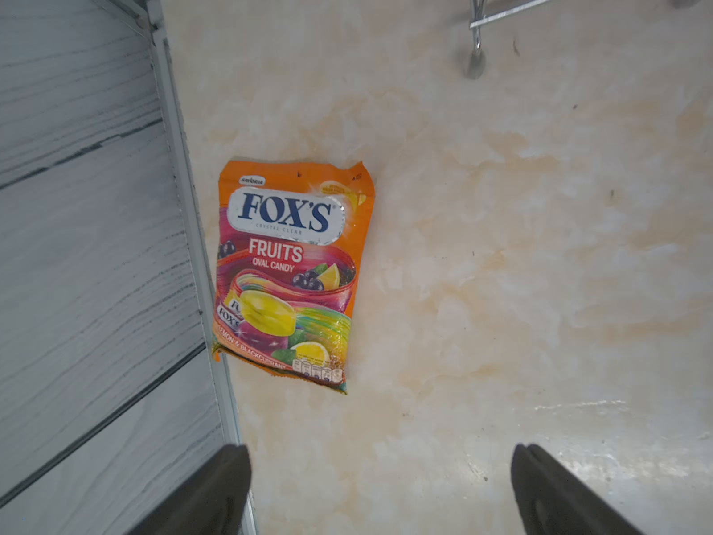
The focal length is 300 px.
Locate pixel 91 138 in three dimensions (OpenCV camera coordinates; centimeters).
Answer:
(-23.4, -10.6, 28.4)

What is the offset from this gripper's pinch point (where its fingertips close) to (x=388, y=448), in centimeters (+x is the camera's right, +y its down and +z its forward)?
(2.0, 7.6, 13.3)

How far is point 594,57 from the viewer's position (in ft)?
0.584

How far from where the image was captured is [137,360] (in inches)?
10.92

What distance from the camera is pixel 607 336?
0.580ft

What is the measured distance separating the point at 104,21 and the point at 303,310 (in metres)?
0.321

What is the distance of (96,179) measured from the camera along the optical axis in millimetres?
281

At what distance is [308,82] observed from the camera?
244 millimetres

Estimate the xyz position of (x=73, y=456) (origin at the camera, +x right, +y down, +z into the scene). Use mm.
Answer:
(-209, 131, 225)

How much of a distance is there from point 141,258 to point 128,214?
4.0 centimetres

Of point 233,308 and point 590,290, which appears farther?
point 233,308

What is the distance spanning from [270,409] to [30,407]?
15.8 cm

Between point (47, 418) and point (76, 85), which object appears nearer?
point (47, 418)

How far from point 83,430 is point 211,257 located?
0.506 ft

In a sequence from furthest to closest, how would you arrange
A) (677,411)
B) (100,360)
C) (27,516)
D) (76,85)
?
1. (76,85)
2. (100,360)
3. (27,516)
4. (677,411)

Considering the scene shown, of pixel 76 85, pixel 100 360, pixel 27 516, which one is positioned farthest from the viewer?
pixel 76 85

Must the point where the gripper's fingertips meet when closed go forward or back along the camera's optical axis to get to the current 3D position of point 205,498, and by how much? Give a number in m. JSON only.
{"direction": "back", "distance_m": 0.023}

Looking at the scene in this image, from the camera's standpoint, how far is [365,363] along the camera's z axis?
23.2cm

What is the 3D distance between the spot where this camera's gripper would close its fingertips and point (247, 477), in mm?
39

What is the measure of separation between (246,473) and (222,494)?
0.60 inches

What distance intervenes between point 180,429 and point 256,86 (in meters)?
0.306

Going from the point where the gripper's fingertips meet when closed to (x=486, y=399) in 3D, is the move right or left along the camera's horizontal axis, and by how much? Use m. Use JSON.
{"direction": "right", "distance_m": 0.087}

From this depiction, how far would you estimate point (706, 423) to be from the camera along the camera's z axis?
160mm

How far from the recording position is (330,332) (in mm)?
219

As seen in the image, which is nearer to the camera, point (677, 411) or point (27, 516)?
point (677, 411)

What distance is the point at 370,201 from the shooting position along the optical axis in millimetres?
216

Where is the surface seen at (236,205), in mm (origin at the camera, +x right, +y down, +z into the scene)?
(-92, -44, 240)
